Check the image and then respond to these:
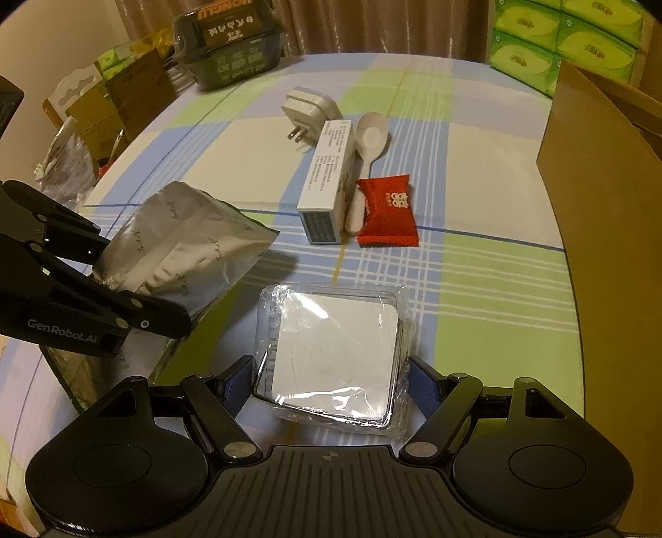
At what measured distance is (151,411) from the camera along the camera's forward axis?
65mm

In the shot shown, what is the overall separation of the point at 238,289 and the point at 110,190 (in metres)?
0.312

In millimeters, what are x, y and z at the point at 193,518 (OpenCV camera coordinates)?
(-22, 38, 36)

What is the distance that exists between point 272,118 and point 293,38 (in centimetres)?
114.3

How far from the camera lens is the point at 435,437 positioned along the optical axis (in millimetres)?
61

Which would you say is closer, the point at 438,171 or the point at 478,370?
the point at 478,370

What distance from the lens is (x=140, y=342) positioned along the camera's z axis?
0.148 metres

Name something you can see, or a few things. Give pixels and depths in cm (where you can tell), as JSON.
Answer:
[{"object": "clear plastic-wrapped white square pack", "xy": [335, 356]}, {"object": "red sachet", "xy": [387, 209], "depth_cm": 22.8}, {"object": "foil bag", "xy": [68, 162]}, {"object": "brown cardboard box", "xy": [600, 215]}, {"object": "white spoon", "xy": [370, 145], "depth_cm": 29.1}, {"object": "dark green carton", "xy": [232, 46], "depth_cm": 39.4}]

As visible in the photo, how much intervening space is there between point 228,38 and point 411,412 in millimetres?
582

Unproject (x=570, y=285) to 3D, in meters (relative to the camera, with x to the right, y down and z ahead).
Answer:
(0.189, -0.001, 0.190)

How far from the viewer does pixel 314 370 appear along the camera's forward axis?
125 mm

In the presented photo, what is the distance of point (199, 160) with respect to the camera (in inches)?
13.34

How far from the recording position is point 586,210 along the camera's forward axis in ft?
0.539

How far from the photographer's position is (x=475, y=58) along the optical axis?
98.2 cm

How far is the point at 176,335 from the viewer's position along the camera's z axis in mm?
163

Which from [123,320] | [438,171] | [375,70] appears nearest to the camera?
[123,320]

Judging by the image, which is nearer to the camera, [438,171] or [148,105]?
[438,171]

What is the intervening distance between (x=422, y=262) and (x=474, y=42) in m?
1.362
